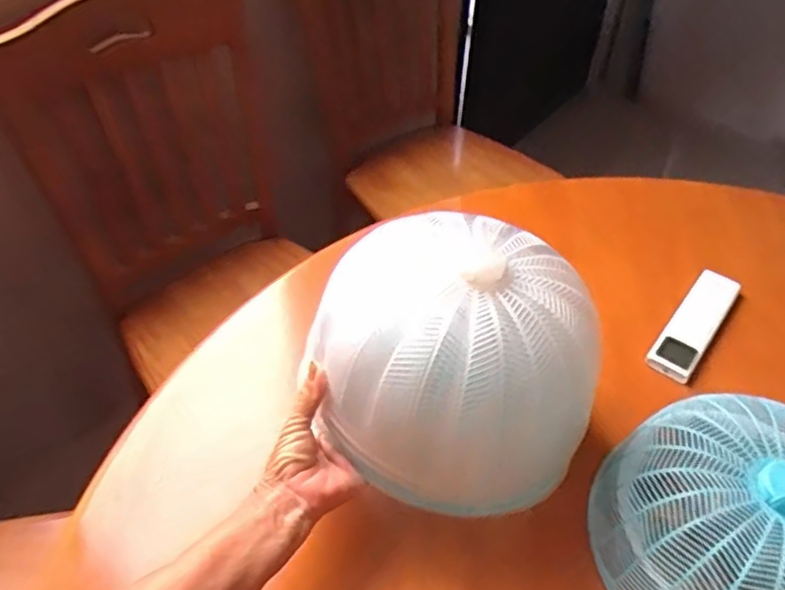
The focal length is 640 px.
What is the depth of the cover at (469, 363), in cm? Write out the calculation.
Edges: (449, 211), (449, 515)
Real span ≈ 24.4 cm
Span in the image = 515 - 211 = 304 px
Depth = focal length × real span / span in the image = 640 × 24.4 / 304 = 51.4 cm
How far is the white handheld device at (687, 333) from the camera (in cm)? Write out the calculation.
Edges: (722, 275), (663, 374)
Real span ≈ 12.9 cm
Span in the image = √((722 - 663)² + (374 - 275)²) = 115 px
Depth = focal length × real span / span in the image = 640 × 12.9 / 115 = 71.8 cm
